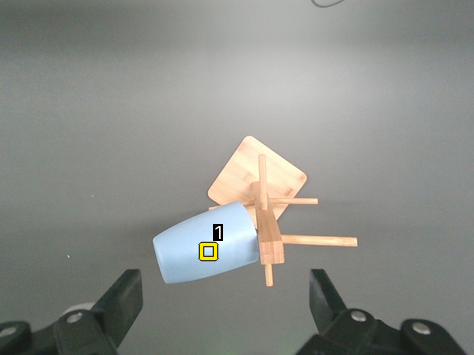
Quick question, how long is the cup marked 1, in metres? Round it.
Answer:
0.11 m
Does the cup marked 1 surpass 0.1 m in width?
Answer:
no
